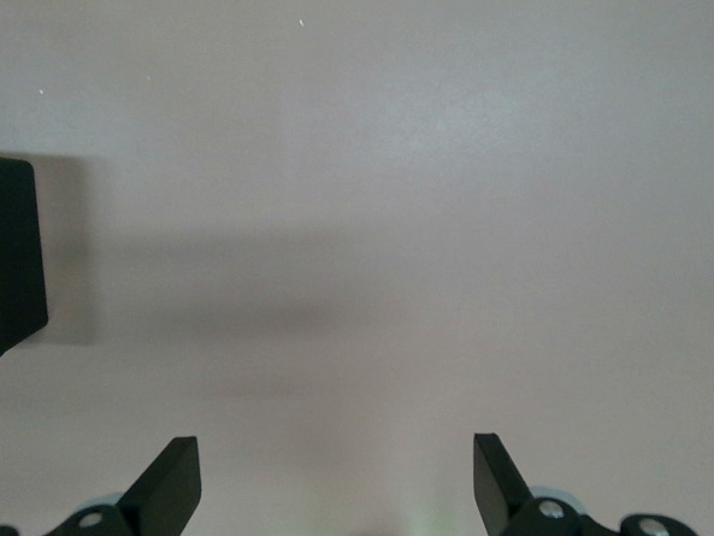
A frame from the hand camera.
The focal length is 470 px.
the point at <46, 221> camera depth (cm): 61.1
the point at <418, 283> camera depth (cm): 61.2
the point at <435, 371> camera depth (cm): 63.7
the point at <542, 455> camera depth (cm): 65.8
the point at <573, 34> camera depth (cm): 54.2
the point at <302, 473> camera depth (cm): 67.8
